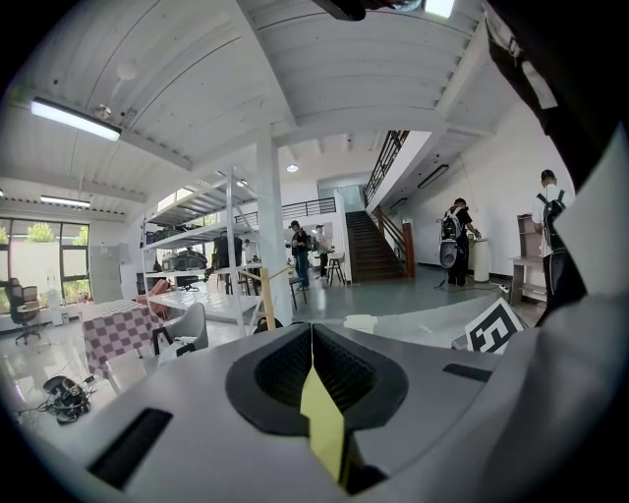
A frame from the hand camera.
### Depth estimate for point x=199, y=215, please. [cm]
194.0 centimeters.

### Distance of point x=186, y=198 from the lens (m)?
1.352 meters.

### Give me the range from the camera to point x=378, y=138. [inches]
211.2 inches.

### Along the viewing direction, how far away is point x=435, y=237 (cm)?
375.2 centimeters.

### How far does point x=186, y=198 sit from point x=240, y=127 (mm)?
1219 millimeters.

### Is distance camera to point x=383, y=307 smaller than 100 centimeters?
No.

